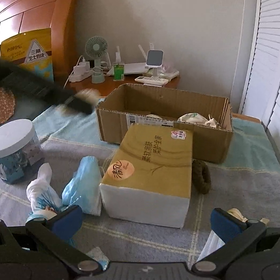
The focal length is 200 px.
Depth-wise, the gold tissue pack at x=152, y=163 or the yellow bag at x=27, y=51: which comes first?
The gold tissue pack.
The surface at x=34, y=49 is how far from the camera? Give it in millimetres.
756mm.
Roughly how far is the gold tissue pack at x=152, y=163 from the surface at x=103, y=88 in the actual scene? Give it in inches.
24.6in.
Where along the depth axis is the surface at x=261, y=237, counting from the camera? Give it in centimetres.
6.5cm.
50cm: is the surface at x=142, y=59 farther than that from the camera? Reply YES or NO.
YES.
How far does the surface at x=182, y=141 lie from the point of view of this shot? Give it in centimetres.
26.1cm.
